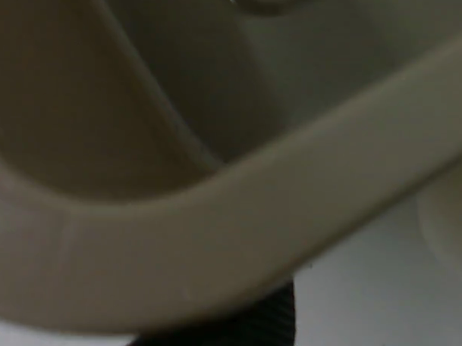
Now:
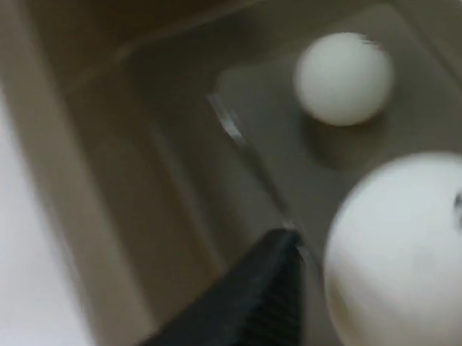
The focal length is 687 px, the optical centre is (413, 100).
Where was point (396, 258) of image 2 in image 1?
moved
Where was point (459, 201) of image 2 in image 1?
moved
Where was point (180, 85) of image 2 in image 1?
out of view
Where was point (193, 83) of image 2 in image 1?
out of view
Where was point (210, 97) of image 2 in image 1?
out of view
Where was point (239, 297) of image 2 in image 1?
on the gripper
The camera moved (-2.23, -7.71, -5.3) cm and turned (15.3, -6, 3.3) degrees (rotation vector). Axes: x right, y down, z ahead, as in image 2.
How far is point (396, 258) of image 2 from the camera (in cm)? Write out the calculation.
Match in image 1: it moved, so can't triangulate
Depth by eye ≈ 12.0 cm
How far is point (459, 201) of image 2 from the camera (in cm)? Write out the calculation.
Match in image 1: it moved, so can't triangulate
Depth by eye ≈ 12.6 cm
